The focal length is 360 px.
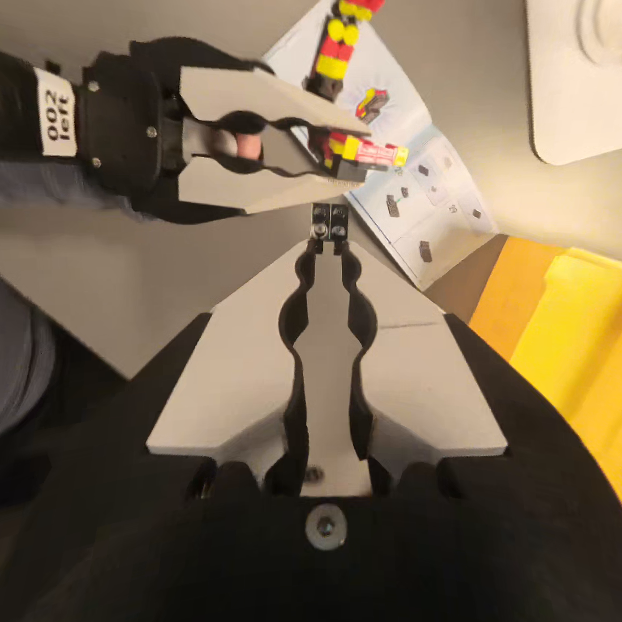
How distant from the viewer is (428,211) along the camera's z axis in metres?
0.34

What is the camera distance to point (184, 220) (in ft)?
0.67

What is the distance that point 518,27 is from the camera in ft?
0.91

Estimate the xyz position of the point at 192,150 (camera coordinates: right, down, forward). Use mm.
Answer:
(-70, -97, 211)

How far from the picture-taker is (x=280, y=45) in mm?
279

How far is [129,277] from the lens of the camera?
1.216 ft

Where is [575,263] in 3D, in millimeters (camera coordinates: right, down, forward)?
(292, -54, 377)

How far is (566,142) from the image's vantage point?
318 mm

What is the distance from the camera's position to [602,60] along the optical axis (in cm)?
28.3

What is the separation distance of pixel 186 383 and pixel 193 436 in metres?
0.01

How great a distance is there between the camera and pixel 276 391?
0.08m

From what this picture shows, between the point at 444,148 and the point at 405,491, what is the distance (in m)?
0.32

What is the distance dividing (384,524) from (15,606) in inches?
1.92

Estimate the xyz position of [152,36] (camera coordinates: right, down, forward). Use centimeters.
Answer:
(-12.6, -22.2, 27.6)

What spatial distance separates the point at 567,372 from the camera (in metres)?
0.44

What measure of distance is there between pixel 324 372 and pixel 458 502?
381 millimetres
